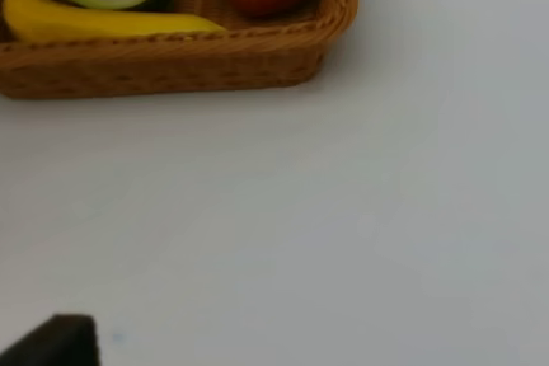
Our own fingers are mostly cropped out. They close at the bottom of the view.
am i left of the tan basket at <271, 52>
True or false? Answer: false
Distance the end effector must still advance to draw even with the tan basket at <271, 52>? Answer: 38 centimeters or so.
